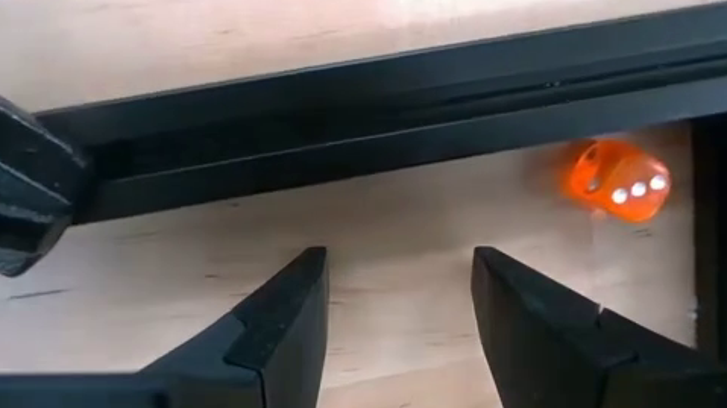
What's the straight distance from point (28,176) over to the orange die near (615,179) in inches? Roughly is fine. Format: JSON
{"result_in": 4}
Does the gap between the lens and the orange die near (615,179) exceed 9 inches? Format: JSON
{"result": false}
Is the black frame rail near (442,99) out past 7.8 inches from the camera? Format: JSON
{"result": false}
